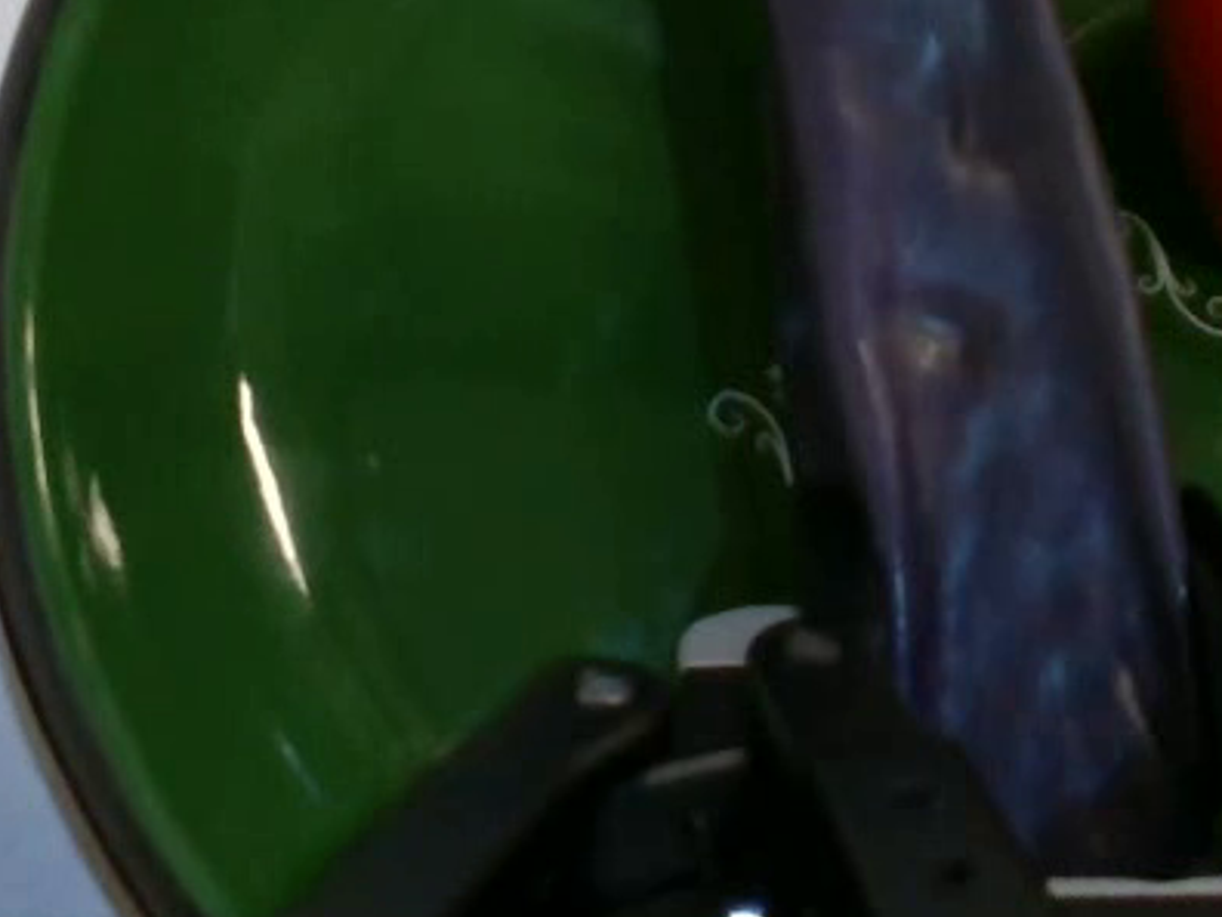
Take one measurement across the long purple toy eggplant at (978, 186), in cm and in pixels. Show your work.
True size ≈ 2.9 cm
Endpoints: (799, 224), (1098, 162)
Apparent size = √((1098 - 799)² + (224 - 162)²) = 305 px
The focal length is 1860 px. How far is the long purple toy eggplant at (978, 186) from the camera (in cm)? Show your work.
Depth = focal length · true size / apparent size = 1860 · 2.9 / 305 = 17.7 cm
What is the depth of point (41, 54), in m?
0.197
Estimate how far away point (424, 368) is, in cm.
22.7
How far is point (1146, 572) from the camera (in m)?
0.164
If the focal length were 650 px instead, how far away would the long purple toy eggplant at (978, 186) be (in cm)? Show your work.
Depth = focal length · true size / apparent size = 650 · 2.9 / 305 = 6.2 cm
